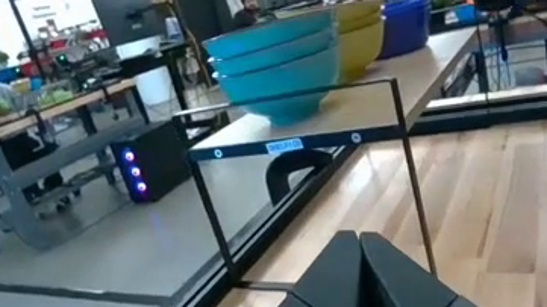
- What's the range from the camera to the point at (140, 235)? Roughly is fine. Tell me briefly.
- Depth: 2.9 meters.
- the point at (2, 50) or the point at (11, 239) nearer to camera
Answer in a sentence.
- The point at (11, 239) is closest.
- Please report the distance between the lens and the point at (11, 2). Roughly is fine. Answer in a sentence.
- It's about 4.2 meters away.
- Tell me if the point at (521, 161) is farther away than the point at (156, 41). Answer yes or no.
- no
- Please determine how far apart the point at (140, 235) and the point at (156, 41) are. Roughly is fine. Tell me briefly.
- Just about 1.8 meters.
